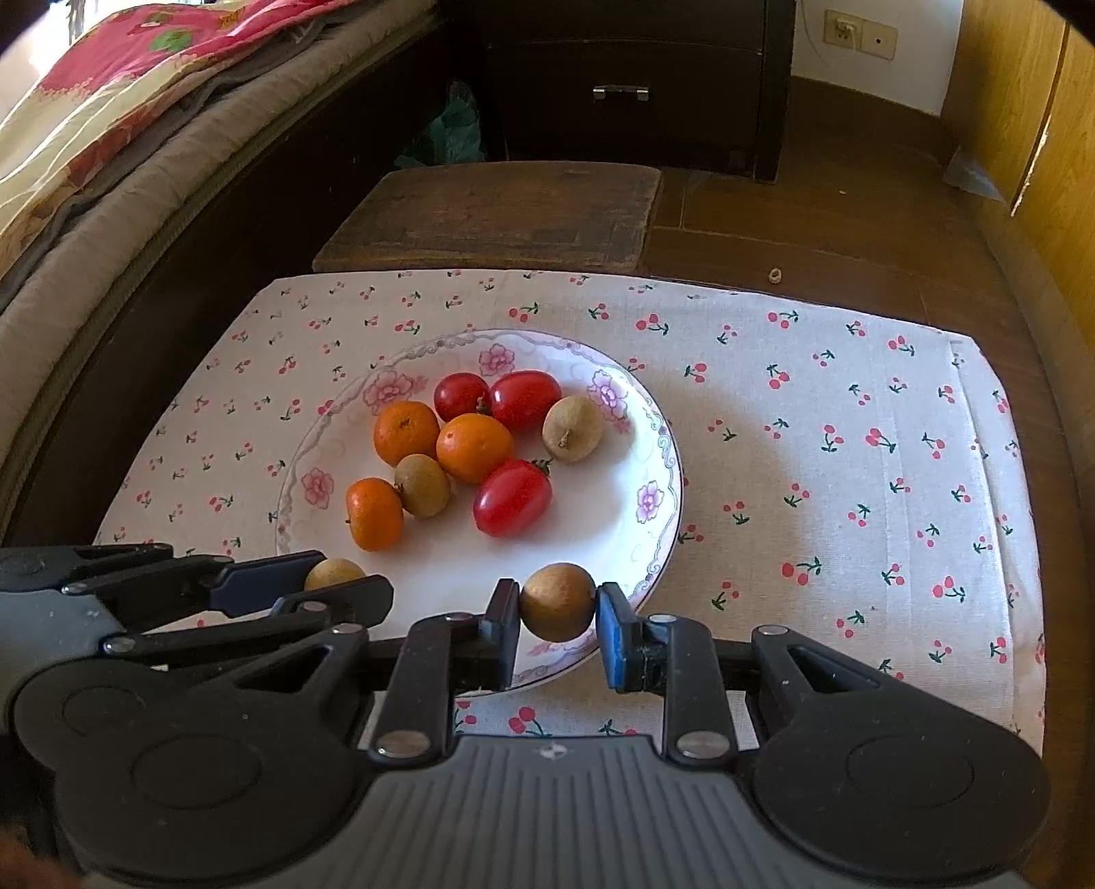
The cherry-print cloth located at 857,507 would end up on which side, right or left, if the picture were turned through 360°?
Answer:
right
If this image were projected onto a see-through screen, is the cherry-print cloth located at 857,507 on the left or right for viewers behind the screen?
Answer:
left
